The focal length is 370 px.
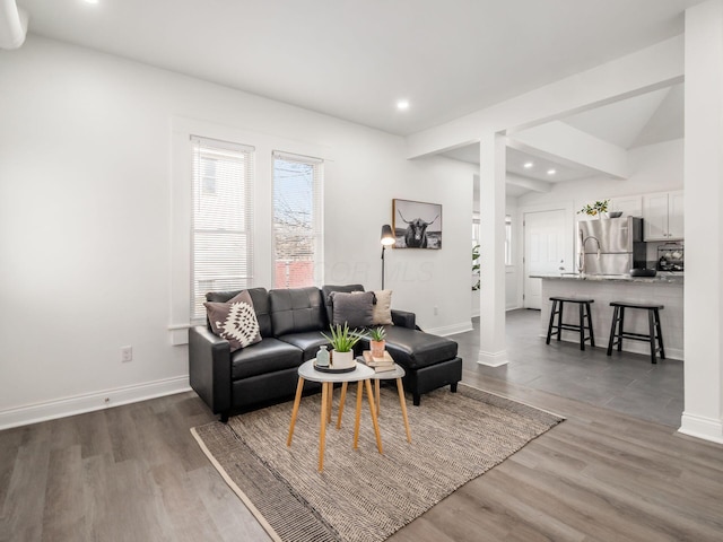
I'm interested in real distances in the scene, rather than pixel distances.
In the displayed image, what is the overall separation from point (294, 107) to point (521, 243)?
664cm

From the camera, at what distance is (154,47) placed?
9.81 ft

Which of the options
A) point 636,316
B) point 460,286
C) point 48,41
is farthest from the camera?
point 460,286

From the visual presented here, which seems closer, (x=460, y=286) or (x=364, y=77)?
(x=364, y=77)

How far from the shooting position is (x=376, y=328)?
3879mm

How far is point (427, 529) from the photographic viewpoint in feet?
5.51

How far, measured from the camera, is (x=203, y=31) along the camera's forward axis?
277 centimetres

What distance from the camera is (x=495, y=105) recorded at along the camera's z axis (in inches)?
161

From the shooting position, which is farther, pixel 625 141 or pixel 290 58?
pixel 625 141

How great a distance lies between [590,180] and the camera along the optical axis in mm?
7441

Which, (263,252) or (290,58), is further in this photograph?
(263,252)

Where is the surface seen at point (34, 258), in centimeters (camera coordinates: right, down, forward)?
(-245, -10, 278)

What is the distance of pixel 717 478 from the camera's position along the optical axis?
2047 mm

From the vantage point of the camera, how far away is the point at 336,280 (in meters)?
4.52

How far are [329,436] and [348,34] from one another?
9.63 feet

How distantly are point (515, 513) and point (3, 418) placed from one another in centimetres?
343

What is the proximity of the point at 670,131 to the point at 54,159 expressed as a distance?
8056 mm

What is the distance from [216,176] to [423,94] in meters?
2.26

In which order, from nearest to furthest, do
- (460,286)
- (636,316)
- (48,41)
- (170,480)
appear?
(170,480) < (48,41) < (636,316) < (460,286)

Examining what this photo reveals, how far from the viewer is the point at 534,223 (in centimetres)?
851

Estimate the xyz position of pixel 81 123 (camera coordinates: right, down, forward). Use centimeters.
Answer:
(-222, -117, 294)

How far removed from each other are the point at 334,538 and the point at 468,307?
16.5 feet

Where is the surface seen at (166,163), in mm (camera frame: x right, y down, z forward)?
(-1743, -965, 3316)
